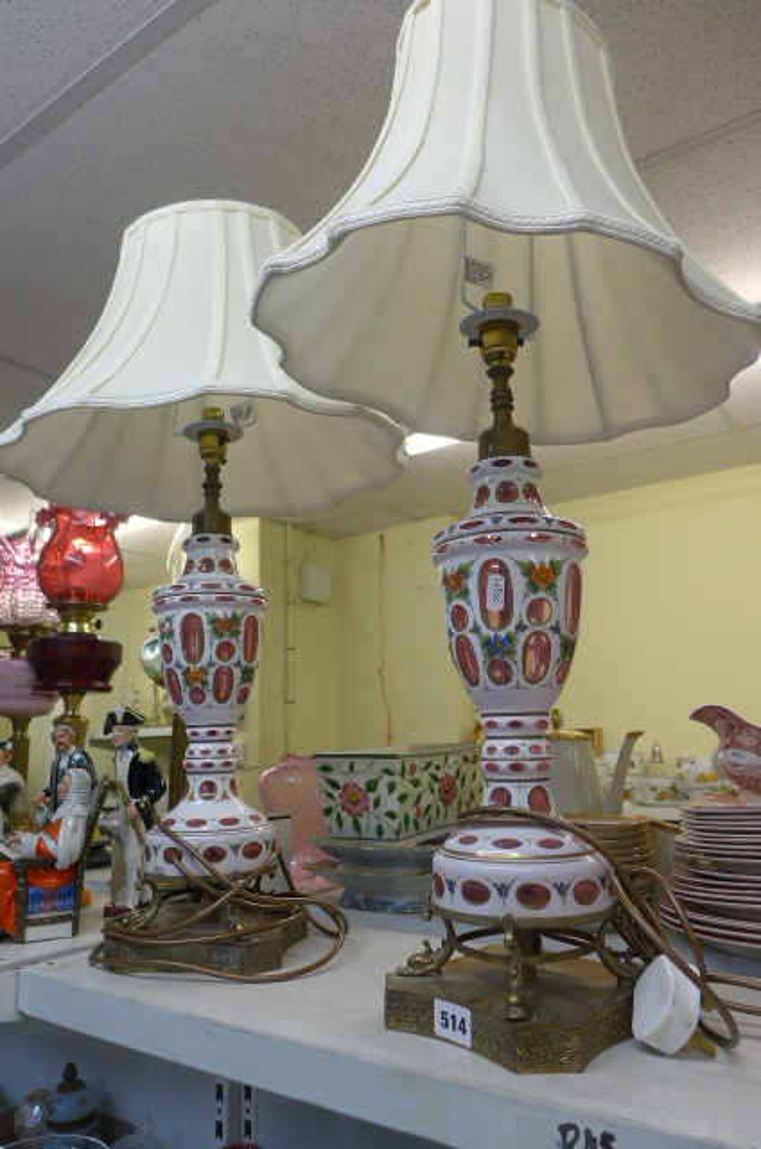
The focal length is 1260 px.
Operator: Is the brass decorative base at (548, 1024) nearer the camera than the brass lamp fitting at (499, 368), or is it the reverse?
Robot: The brass decorative base is nearer the lens.
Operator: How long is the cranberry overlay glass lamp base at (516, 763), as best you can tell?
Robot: Around 51.0 centimeters long.
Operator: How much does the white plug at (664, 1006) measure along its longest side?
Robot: Looks like 6.1 centimeters.
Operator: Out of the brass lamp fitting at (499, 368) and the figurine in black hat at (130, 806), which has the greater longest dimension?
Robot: The figurine in black hat is the larger one.
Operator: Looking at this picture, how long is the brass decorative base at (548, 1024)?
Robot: Looks like 15.2 centimeters.
